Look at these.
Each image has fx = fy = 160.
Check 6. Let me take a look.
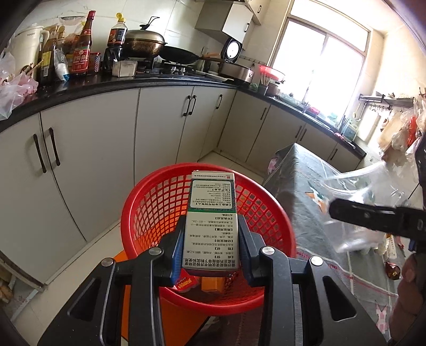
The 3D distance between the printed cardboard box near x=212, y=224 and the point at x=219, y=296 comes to 0.6 ft.
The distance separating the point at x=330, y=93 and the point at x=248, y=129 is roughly 4.0 ft.
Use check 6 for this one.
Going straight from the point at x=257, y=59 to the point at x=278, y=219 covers 6.9 ft.
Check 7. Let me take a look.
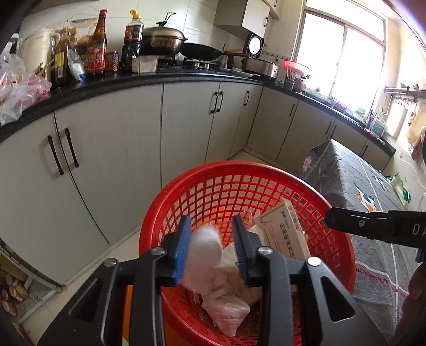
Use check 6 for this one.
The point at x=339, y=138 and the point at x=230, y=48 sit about 4.6 ft from each other.
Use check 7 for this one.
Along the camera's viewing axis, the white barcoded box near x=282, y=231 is 0.5 ft out.
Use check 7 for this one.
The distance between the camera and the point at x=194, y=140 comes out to 2.9 ft.
